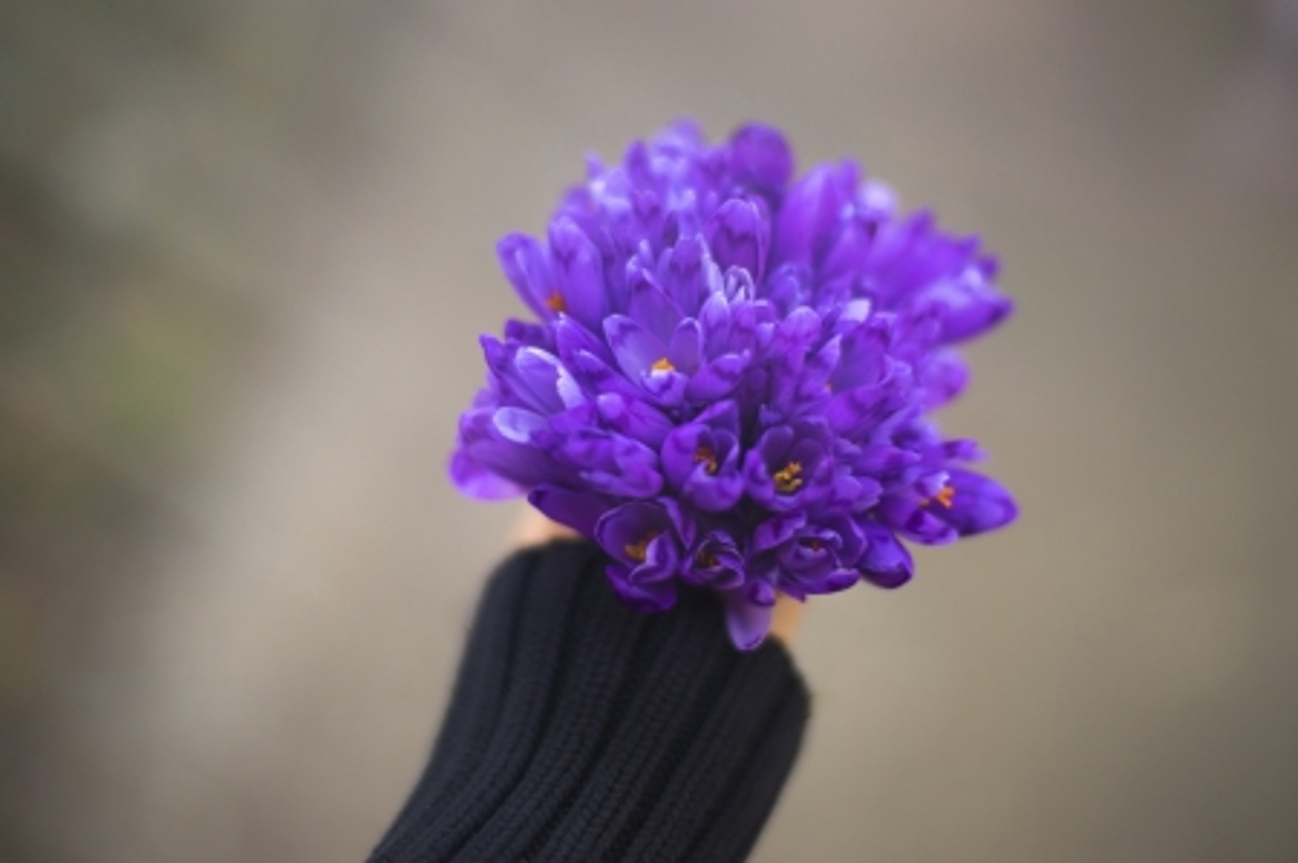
<question>dist the purple flower bouquet at (739, 379) to the purple petal at (578, 272) in cm?</question>
<answer>5.2cm</answer>
<question>Which is further off, the surface at (734, 168) or the surface at (638, 405)?</question>
<answer>the surface at (734, 168)</answer>
<question>Could you estimate how far the purple flower bouquet is from the camera in cm?</question>
<answer>37.4cm</answer>
<question>Tell me how far into the scene the purple petal at (578, 272) sits, measured from the camera. In cm, please.</question>
<answer>38.7cm</answer>
<question>What is the distance between the camera and the surface at (575, 656) in cm?</question>
<answer>42.2cm</answer>
<question>Say the depth of the surface at (791, 370). In cm, please.</question>
<answer>37.4cm</answer>
